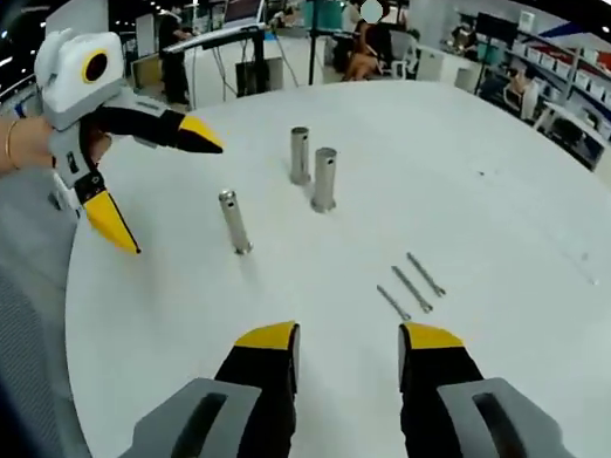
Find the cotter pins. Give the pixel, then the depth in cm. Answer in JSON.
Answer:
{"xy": [409, 284], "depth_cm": 19.1}

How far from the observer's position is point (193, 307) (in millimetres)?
182

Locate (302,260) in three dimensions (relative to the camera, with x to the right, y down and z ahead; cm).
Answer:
(-0.3, 2.7, 21.4)

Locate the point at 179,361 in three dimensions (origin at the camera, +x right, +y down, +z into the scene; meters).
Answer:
(-0.097, 0.099, 0.150)

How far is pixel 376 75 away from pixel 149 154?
95.44 inches

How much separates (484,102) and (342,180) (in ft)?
2.59

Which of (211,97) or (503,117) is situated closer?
(503,117)

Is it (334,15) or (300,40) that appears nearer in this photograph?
(334,15)

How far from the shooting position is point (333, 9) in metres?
1.22

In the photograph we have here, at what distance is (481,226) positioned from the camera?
235mm

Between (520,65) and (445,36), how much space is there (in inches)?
67.67

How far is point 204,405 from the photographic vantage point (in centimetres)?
5.4

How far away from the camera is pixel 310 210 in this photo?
0.839 ft

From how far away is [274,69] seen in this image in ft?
5.84

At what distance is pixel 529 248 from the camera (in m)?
0.21

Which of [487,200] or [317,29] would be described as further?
[317,29]

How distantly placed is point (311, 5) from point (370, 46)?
87.2 cm

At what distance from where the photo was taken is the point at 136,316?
17.1 cm
